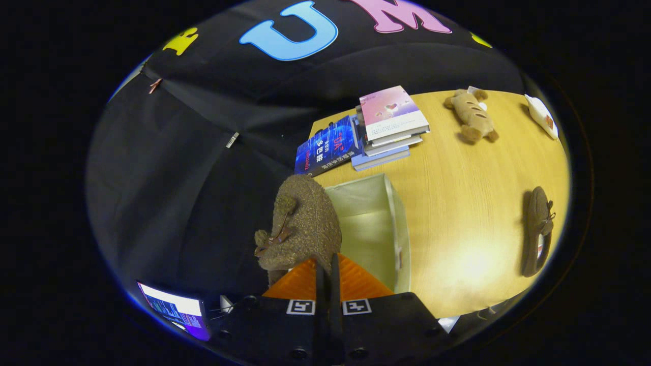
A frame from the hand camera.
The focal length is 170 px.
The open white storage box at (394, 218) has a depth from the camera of 0.207 m.
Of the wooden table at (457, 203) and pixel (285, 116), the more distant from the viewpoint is pixel (285, 116).
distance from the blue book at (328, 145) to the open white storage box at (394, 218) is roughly 0.401 m
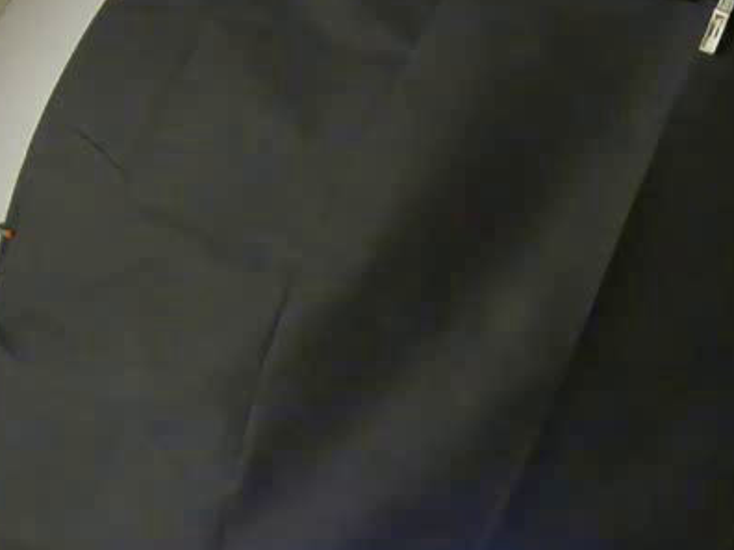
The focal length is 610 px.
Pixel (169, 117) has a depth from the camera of 1.003 m.
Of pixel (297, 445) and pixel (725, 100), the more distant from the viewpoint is pixel (297, 445).
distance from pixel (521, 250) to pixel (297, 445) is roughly 0.465 m
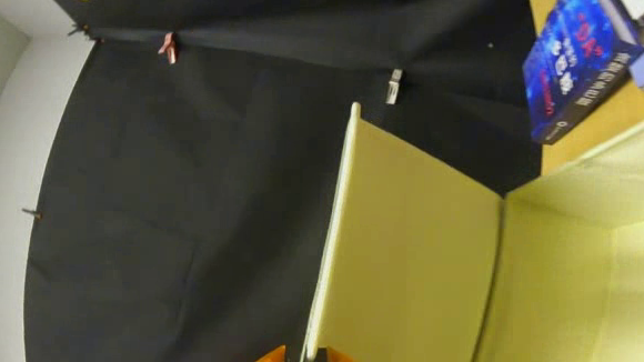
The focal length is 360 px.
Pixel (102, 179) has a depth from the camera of 1.045 m.
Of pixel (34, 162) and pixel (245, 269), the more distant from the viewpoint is pixel (34, 162).
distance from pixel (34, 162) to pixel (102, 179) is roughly 0.704 m
